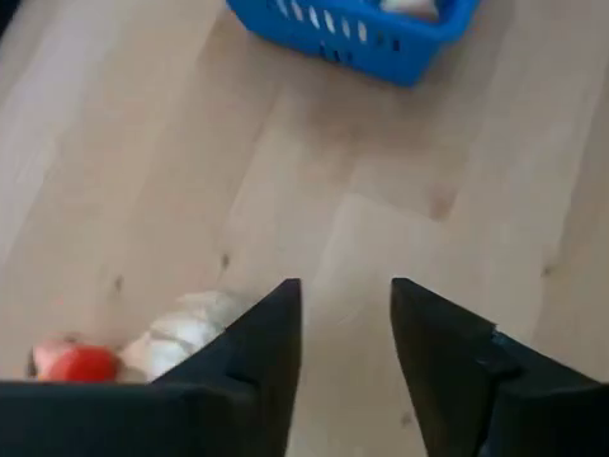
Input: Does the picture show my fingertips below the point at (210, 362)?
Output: no
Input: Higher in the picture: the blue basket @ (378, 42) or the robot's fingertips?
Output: the blue basket @ (378, 42)
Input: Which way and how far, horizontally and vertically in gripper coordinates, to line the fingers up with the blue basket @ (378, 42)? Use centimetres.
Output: right: 1.7, up: 7.1
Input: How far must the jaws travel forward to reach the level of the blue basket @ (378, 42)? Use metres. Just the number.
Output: 0.082
